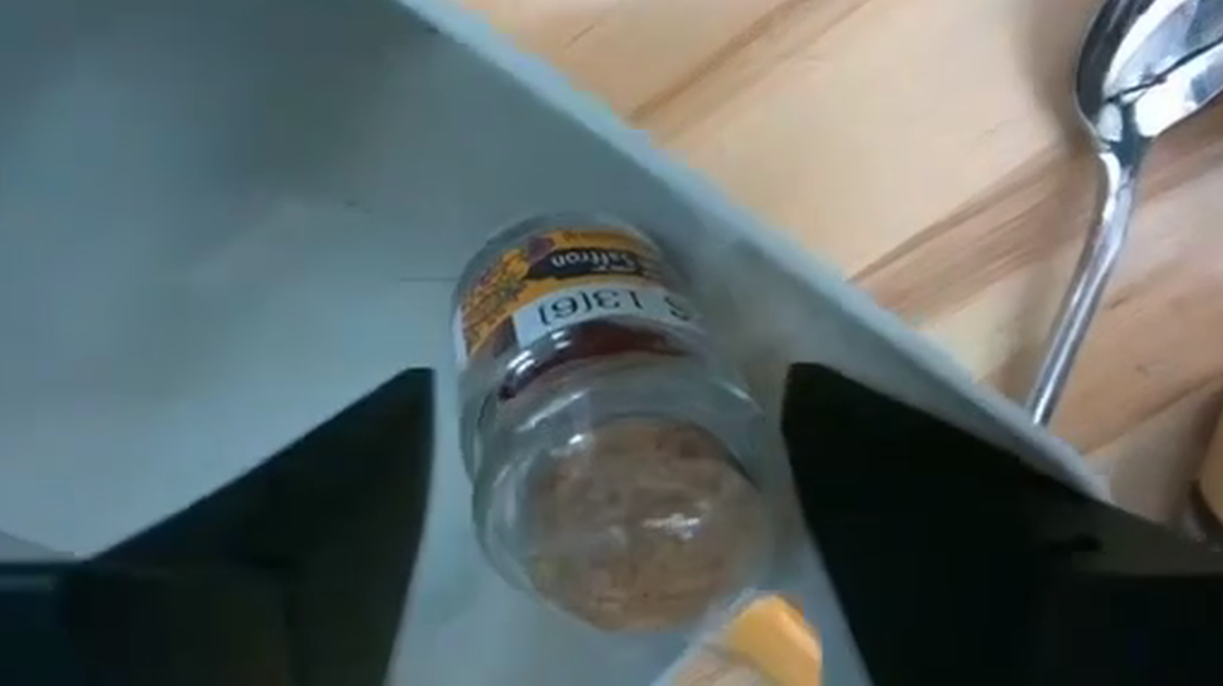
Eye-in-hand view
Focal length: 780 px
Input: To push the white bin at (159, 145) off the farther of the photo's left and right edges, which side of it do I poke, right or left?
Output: Left
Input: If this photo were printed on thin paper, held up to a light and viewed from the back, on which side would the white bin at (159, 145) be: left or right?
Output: Right
